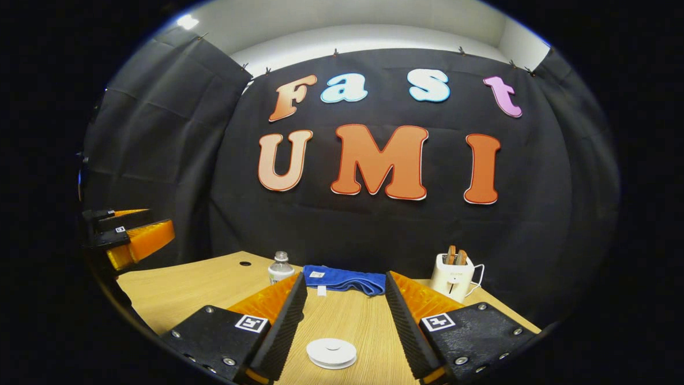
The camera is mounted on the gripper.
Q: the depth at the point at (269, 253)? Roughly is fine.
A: That's 79 cm.
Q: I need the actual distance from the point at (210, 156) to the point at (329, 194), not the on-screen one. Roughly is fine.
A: Approximately 83 cm.
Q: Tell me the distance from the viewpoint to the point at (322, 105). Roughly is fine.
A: I'd say 79 cm.
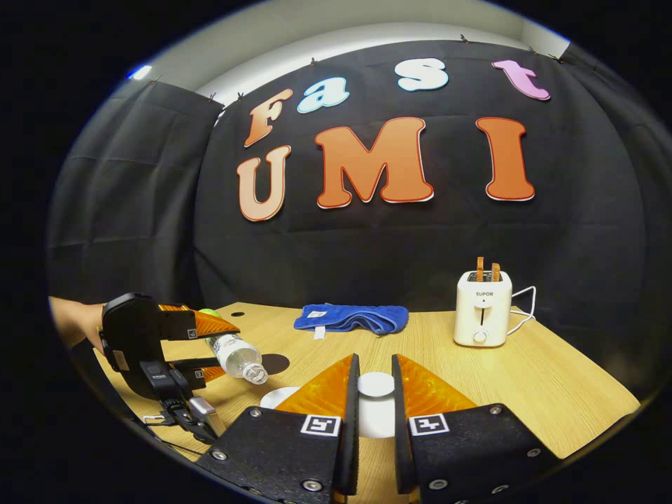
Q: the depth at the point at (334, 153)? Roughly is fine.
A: That's 66 cm.
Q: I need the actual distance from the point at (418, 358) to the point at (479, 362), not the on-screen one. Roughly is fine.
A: Approximately 13 cm.
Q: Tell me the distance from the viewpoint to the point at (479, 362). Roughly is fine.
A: I'd say 30 cm.
